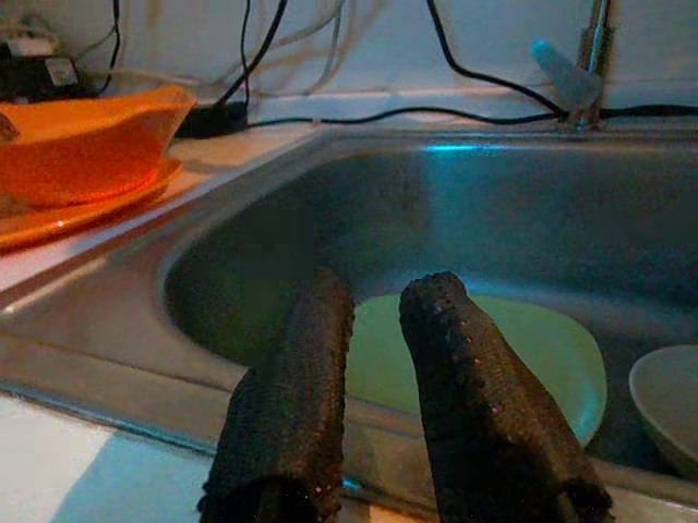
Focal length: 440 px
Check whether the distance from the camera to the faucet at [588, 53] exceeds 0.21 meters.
yep

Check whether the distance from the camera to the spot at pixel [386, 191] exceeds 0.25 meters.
yep

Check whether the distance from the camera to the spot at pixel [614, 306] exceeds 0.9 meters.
nope

